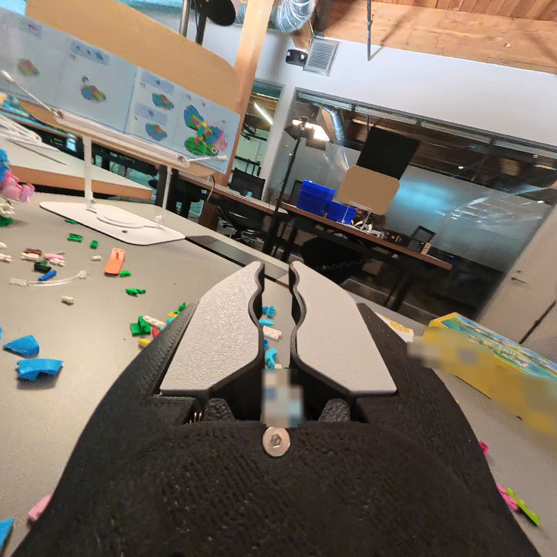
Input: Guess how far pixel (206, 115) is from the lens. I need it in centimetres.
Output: 47cm.
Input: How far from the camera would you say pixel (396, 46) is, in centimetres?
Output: 298cm.
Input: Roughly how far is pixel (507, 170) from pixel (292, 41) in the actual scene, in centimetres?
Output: 344cm.
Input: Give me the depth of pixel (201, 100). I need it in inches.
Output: 18in.
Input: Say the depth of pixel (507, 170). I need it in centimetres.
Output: 299cm.
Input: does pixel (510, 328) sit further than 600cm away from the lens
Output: No.
